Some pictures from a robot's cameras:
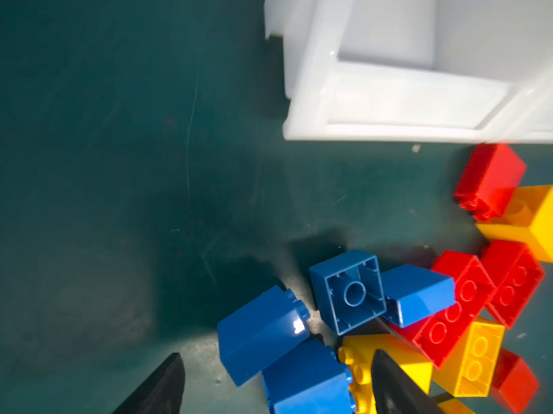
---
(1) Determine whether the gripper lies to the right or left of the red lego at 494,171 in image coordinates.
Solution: left
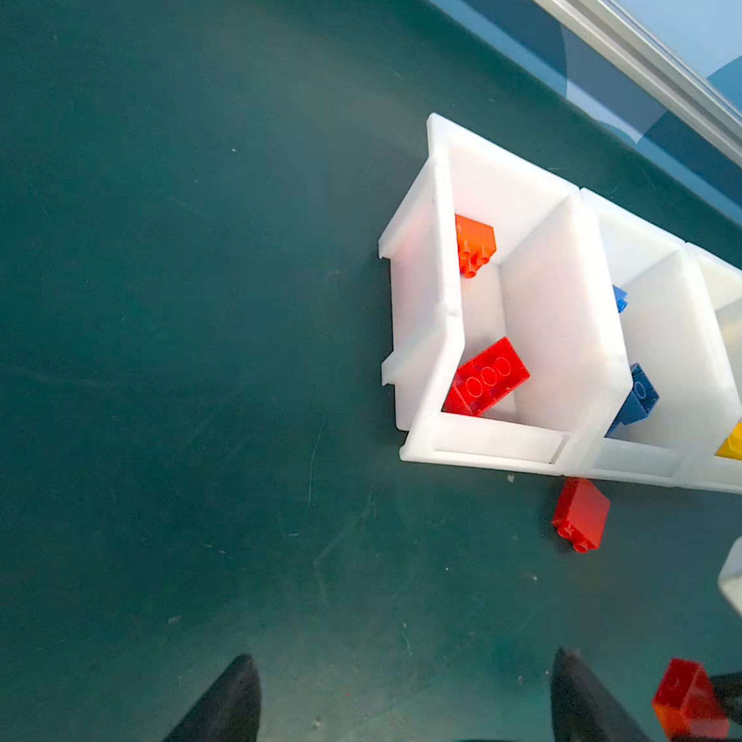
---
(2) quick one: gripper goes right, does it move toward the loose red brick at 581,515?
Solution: yes
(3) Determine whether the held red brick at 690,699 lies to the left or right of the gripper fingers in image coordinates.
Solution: right
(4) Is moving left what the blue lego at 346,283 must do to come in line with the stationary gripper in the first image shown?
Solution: yes
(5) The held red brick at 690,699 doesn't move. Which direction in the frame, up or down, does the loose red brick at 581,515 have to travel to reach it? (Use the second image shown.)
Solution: down
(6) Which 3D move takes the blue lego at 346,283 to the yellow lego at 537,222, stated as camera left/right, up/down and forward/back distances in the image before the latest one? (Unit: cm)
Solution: right 12.6, up 3.1, forward 2.2
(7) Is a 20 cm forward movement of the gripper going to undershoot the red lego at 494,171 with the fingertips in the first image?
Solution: no
